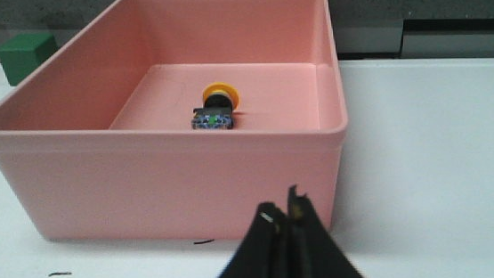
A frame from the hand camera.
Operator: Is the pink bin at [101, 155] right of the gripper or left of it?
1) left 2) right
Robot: 1) left
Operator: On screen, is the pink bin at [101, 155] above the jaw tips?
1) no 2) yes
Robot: 2) yes
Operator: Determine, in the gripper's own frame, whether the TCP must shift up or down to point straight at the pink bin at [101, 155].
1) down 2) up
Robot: 1) down
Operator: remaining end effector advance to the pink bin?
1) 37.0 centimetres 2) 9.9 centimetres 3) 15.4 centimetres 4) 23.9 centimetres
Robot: 3) 15.4 centimetres
